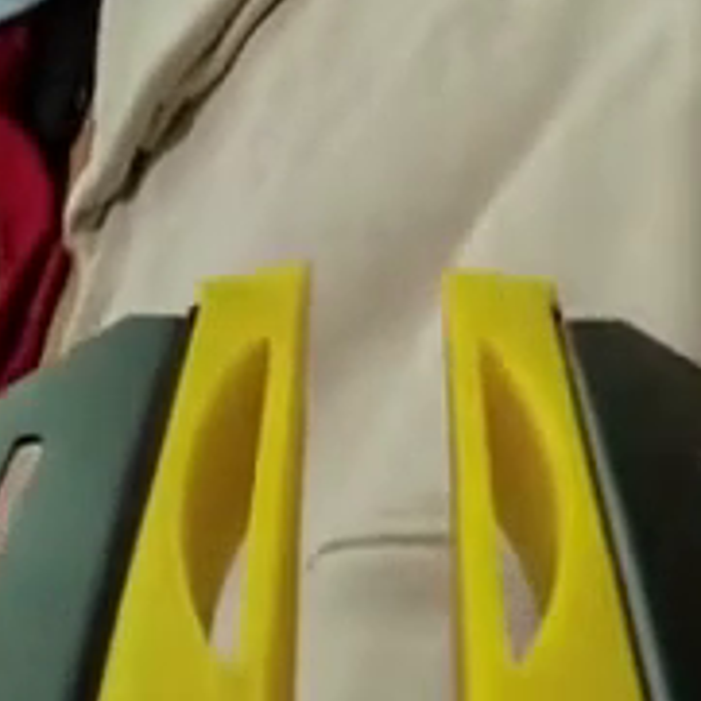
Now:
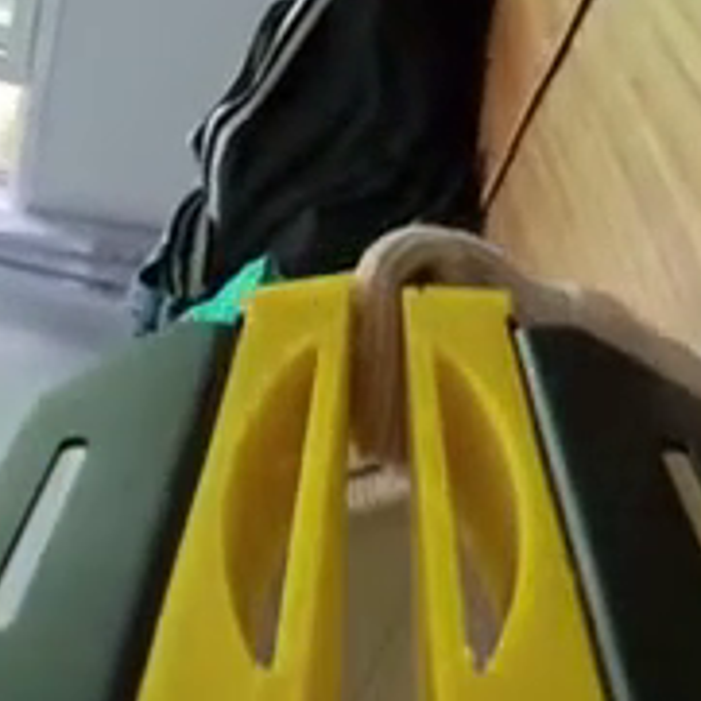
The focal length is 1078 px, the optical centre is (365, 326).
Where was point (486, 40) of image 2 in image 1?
out of view
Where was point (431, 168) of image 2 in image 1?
out of view
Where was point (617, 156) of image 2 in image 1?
out of view
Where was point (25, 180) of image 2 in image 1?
out of view
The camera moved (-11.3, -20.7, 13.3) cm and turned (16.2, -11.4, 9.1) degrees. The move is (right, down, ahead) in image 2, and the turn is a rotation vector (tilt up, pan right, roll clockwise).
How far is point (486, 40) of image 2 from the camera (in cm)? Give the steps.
Match in image 1: out of view, so can't triangulate
Depth ≈ 113.6 cm
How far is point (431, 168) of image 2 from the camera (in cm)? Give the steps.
Match in image 1: out of view, so can't triangulate
Depth ≈ 108.3 cm
